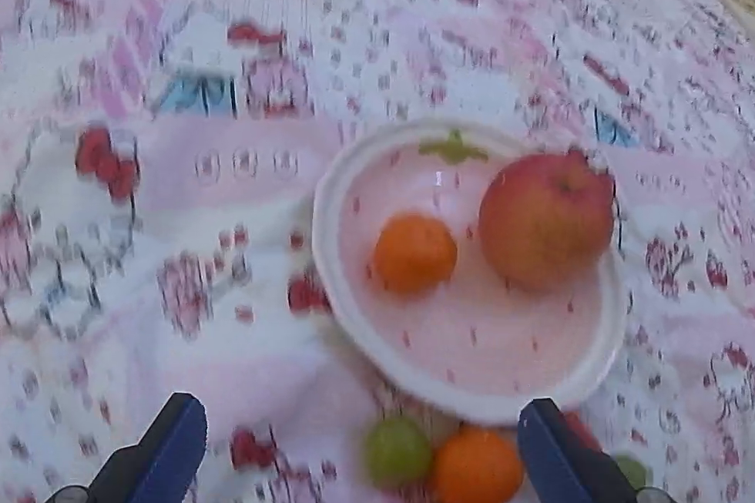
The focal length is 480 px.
Q: So how far away from us is the bedspread @ 85,222 in this picture? Round it. Use a full sentence.
A: The picture puts the bedspread @ 85,222 at a depth of 9 inches.
Q: Would you mind estimating how wide the green fruit @ 397,451 is? Round it. Use a full sentence.
A: The span of the green fruit @ 397,451 from edge to edge is 1 inch.
Q: What's farther from the viewpoint: the pink plate or the green fruit @ 397,451? Use a full sentence.
A: Between the green fruit @ 397,451 and the pink plate, the one that lies farther from the camera is the pink plate.
